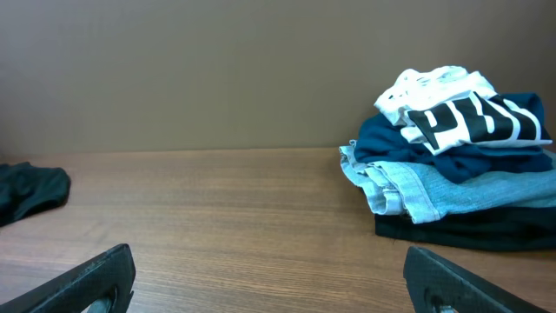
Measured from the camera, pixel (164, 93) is 64.9 cm away.
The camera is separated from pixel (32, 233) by 46.3 cm.
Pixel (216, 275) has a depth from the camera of 33.7 cm.
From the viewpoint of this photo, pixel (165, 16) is 56.2 cm away.
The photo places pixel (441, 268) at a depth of 7.6 cm.
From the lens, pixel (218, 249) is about 37.7 cm away.
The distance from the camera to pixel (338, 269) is 32.2 cm.
